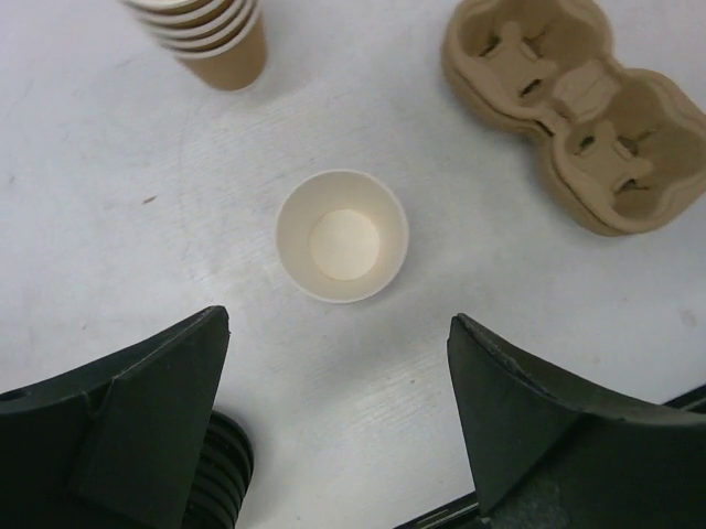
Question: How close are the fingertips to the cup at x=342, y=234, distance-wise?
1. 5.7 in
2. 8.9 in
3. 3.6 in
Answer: 2. 8.9 in

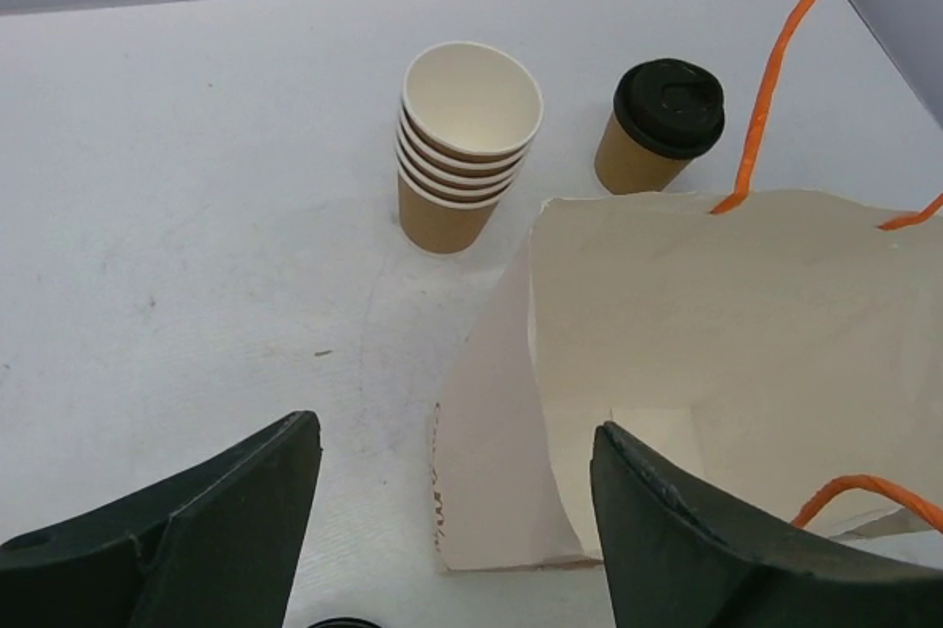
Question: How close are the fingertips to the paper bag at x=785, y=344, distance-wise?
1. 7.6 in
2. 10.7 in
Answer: 2. 10.7 in

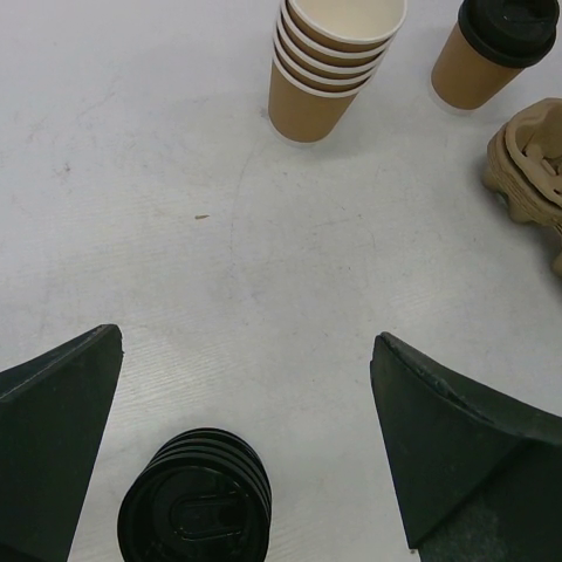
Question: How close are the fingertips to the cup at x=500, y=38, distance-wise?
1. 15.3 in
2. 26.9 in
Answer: 1. 15.3 in

